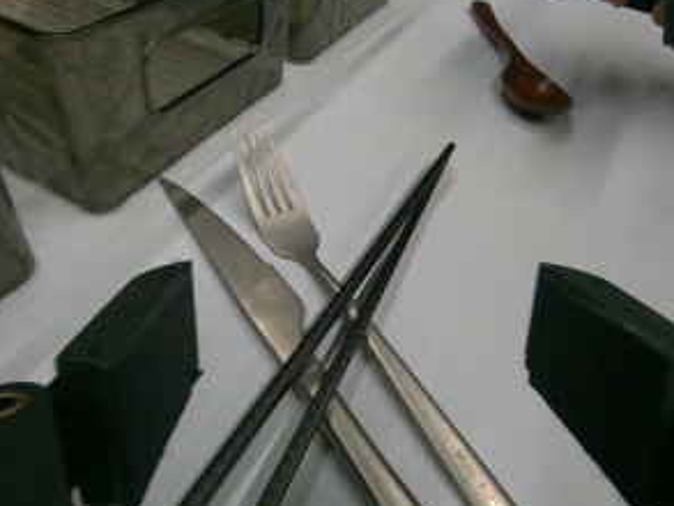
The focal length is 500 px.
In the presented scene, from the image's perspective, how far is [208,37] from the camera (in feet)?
1.05

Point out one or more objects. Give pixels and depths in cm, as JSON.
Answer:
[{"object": "fork handle", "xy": [408, 389], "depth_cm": 17.4}, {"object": "chopsticks", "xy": [348, 346], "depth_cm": 17.7}]

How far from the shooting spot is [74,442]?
2.57 inches

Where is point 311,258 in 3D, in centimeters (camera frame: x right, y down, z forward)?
(-1.1, 0.3, 21.0)

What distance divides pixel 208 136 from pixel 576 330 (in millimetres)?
215

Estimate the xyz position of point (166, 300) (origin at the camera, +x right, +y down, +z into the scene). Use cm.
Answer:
(-2.9, 0.8, 8.2)

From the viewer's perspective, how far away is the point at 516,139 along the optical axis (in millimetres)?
301

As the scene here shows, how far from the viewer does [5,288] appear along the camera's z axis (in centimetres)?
17.5

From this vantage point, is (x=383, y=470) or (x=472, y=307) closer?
(x=383, y=470)

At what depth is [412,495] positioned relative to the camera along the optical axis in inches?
5.95

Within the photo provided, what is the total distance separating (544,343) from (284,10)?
23.6 centimetres

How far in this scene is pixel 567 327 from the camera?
0.09 metres

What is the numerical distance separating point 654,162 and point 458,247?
16.3 cm

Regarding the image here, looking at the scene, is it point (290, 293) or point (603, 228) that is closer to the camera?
point (290, 293)

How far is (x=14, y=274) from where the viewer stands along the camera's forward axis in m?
0.18

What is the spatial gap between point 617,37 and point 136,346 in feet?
1.61

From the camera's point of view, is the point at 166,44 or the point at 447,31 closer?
the point at 166,44

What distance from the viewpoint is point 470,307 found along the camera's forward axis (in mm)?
209
